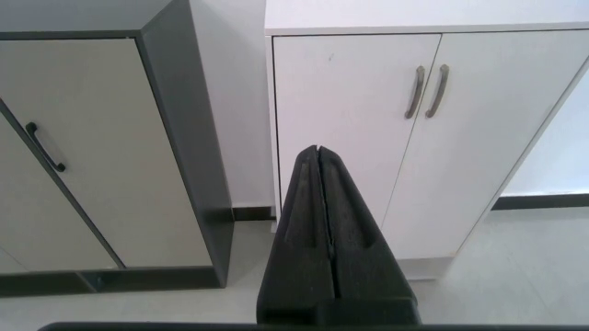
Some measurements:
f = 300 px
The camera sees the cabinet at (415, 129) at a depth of 53.5 cm.
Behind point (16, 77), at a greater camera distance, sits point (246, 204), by 59.7 cm.
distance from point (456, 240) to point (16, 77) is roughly 95.2 cm
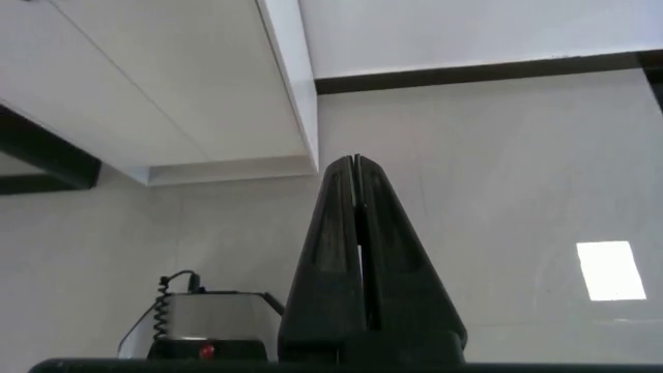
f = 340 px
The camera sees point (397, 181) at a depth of 89.1 cm.
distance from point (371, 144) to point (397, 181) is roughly 12.9 cm
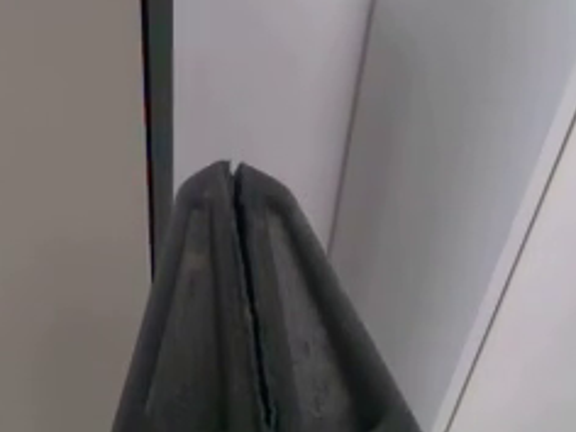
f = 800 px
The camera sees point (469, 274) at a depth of 47.1 cm.
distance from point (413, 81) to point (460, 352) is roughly 18.0 cm
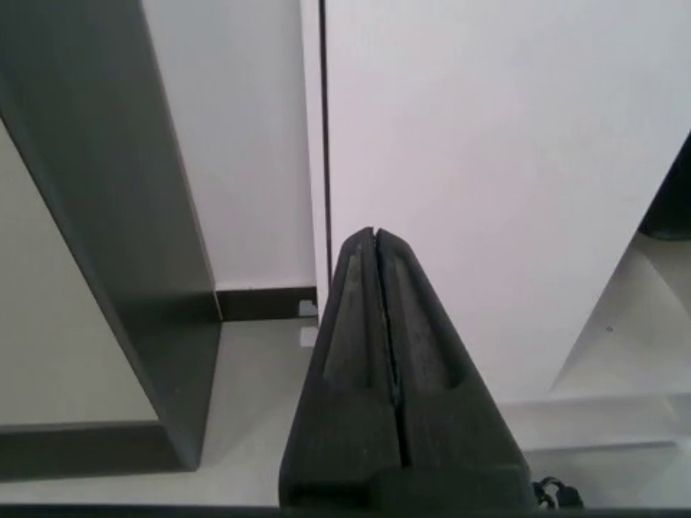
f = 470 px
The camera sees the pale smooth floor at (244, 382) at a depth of 69.8 cm.
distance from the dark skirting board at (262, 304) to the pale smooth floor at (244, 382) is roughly 13.0 cm
